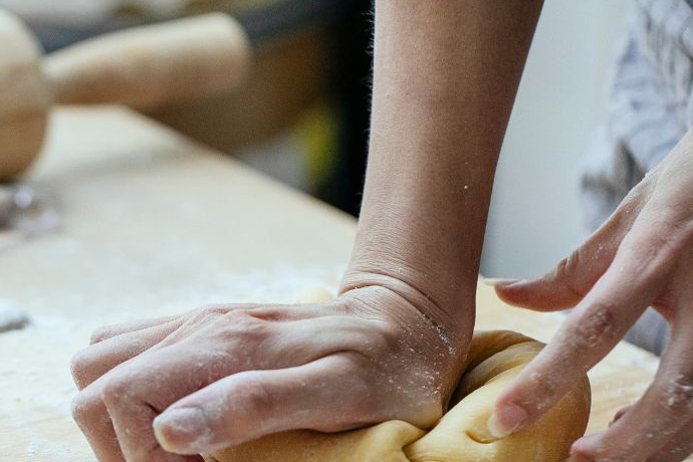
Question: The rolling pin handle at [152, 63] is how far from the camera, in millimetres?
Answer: about 1159 mm

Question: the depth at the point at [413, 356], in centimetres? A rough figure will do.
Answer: about 69 cm

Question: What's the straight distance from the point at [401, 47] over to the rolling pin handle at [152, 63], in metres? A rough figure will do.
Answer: about 0.47 m

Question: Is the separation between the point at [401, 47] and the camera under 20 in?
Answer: no

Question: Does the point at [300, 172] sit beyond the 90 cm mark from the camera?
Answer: yes

